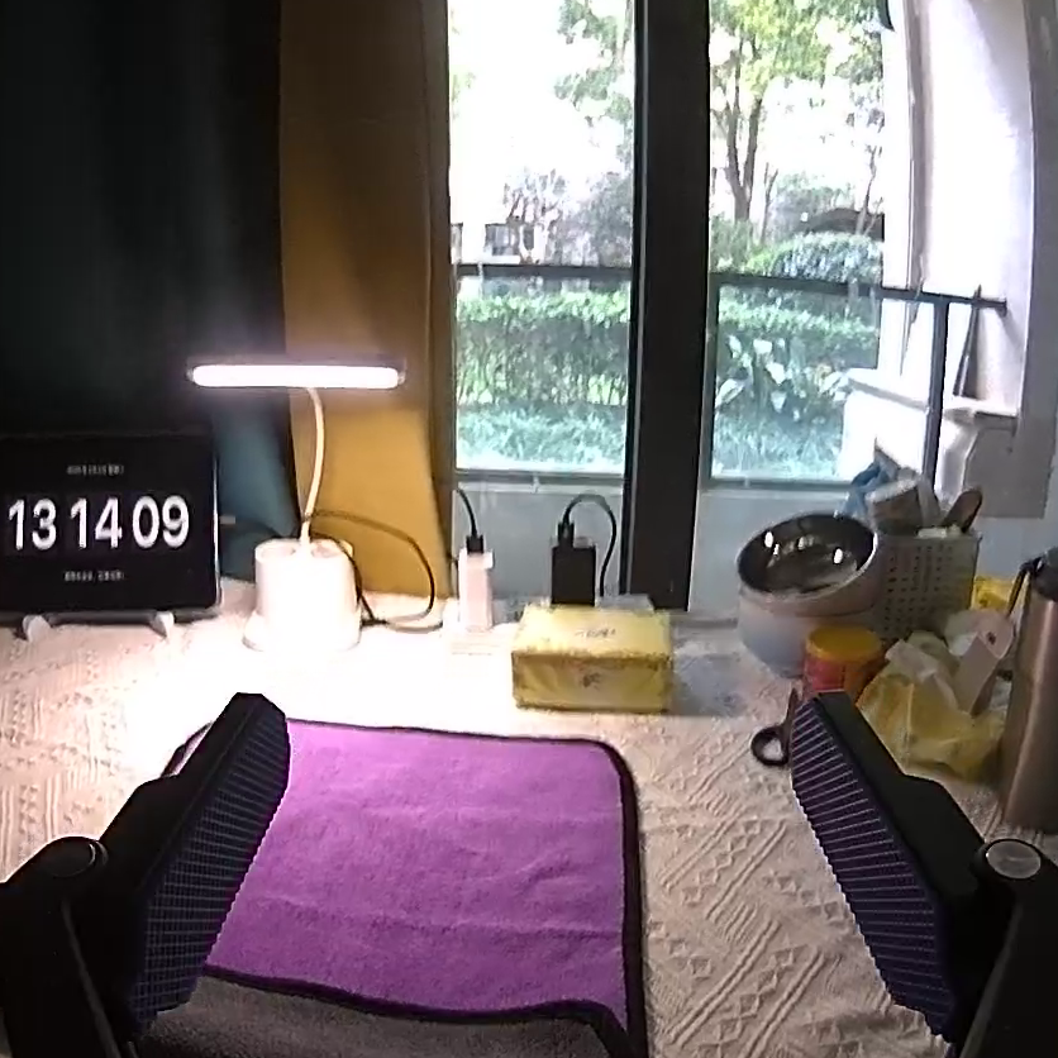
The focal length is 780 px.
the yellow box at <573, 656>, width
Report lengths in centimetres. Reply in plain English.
The width across the yellow box at <573, 656> works out to 11.8 centimetres.
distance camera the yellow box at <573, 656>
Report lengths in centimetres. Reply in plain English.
The z-distance from the camera to the yellow box at <573, 656> is 56.3 centimetres.
